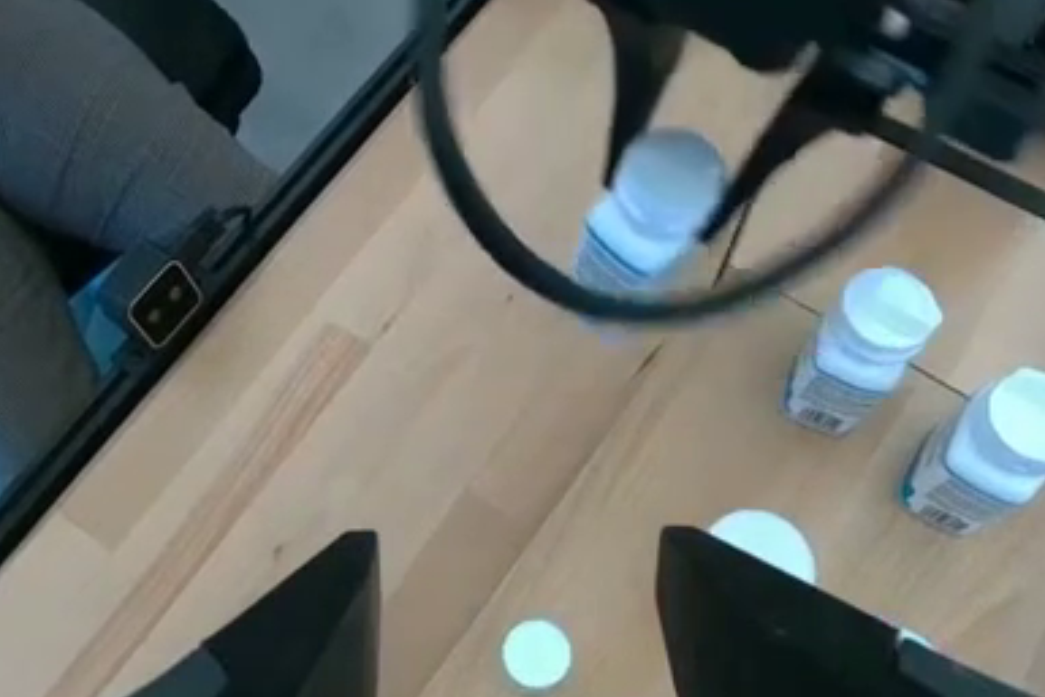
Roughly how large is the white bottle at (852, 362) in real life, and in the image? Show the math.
Actual size ~ 8.3 cm
Edges: (809, 425), (911, 278)
Size in the image = sqrt((911 - 809)**2 + (425 - 278)**2) = 179 px
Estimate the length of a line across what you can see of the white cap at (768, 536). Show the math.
Actual size ~ 3.6 cm
Edges: (727, 516), (812, 558)
Size in the image = sqrt((812 - 727)**2 + (558 - 516)**2) = 95 px
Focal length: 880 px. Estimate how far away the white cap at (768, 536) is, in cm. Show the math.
Depth = focal length * actual size / size in the image = 880 * 3.6 / 95 = 33.3 cm
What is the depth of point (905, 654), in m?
0.072
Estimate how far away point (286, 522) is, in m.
0.485
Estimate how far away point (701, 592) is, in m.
0.096
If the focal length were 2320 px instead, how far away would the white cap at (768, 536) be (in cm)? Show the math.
Depth = focal length * actual size / size in the image = 2320 * 3.6 / 95 = 87.9 cm
